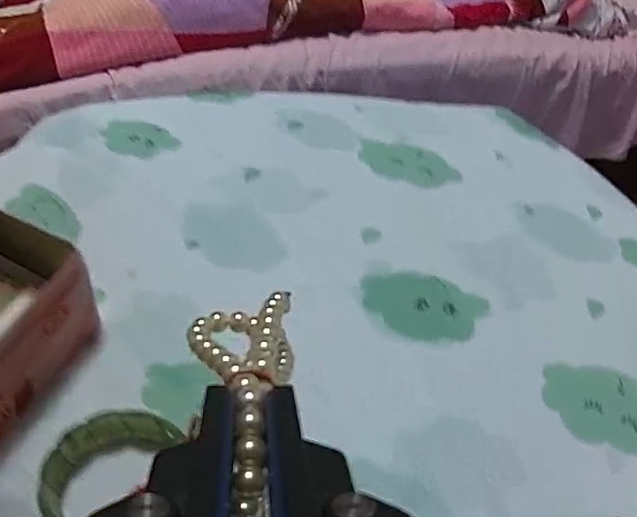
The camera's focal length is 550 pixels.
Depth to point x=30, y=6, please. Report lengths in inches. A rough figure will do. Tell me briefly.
Point x=30, y=6 lies at roughly 33 inches from the camera.
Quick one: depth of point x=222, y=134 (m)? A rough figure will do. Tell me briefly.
Point x=222, y=134 is at a depth of 0.38 metres.
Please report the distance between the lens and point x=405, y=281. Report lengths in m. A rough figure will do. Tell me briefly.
From the lens, point x=405, y=281 is about 0.28 metres away.
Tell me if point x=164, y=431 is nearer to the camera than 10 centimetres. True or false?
False
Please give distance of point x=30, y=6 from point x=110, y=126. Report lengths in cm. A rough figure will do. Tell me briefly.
The direct distance between point x=30, y=6 and point x=110, y=126 works out to 71 centimetres.
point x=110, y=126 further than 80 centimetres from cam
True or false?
False
